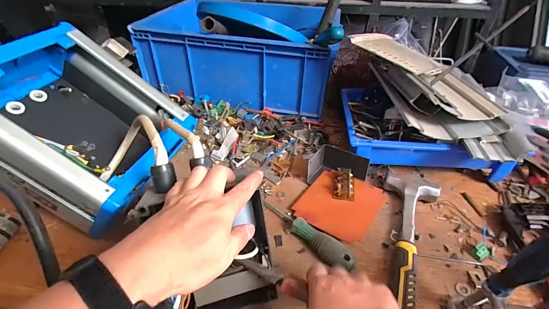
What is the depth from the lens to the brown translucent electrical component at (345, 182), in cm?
52.5
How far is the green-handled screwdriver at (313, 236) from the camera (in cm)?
45.1
